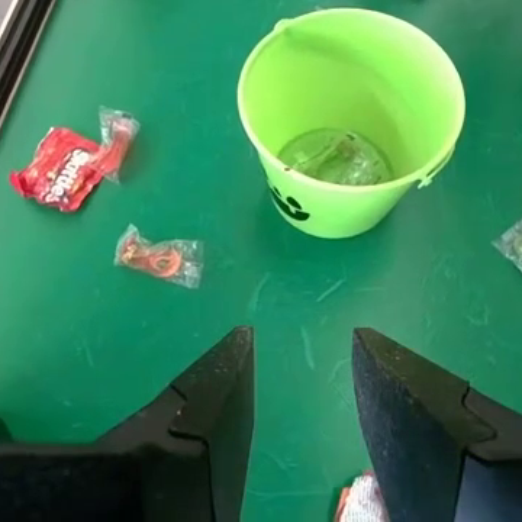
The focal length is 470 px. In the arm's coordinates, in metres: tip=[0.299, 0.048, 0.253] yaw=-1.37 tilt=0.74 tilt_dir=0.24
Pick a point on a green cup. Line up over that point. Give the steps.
Green cup: at (347, 71)
Where the gripper would land: (290, 424)
Gap right in the picture ≈ 0.050 m
Gap up in the picture ≈ 0.259 m
Picture right, in the arm's axes = (cos(yaw), sin(yaw)) = (cos(-1.37), sin(-1.37)) = (0.199, -0.980)
Picture up, in the arm's axes = (-sin(yaw), cos(yaw)) = (0.980, 0.199)
Move = gap right * picture right + gap up * picture up = 0.050 * (0.199, -0.980) + 0.259 * (0.980, 0.199) = (0.264, 0.003) m
Goal = tip + move = (0.299, 0.048) + (0.264, 0.003) = (0.563, 0.051) m
Distance to move = sqrt(0.264^2 + 0.003^2) = 0.264 m
Lined up already (within 0.02 m)? 0.264 >= 0.02, so no
